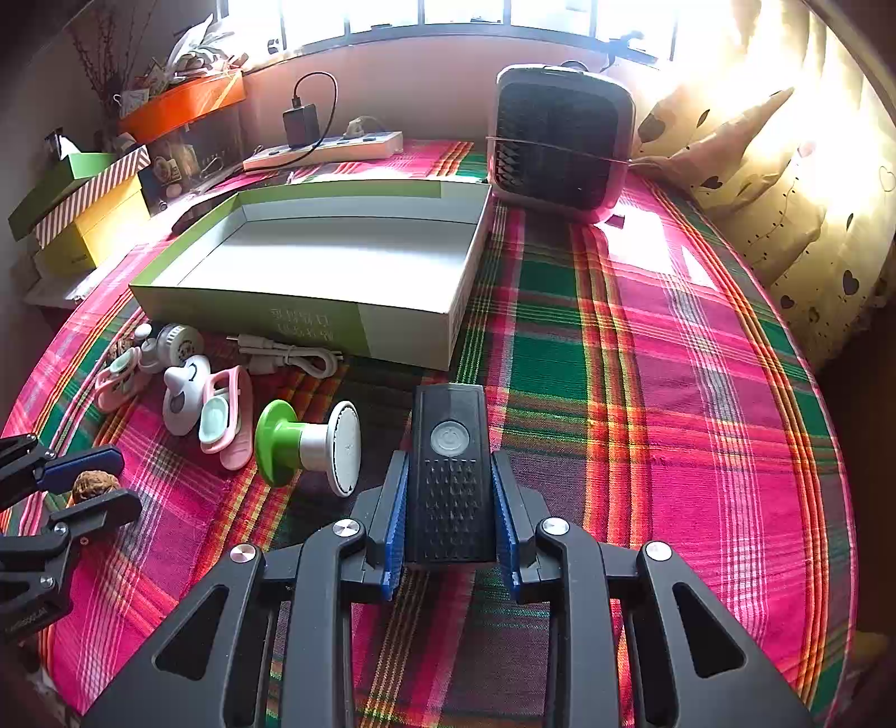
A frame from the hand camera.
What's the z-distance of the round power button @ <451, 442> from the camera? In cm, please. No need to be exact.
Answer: Maybe 11 cm.
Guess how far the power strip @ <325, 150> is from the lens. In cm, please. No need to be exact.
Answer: 39 cm or so.
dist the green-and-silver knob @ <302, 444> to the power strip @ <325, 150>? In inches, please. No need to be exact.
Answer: ~18 in
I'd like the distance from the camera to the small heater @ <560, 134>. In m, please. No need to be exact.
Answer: Somewhere near 0.20 m.
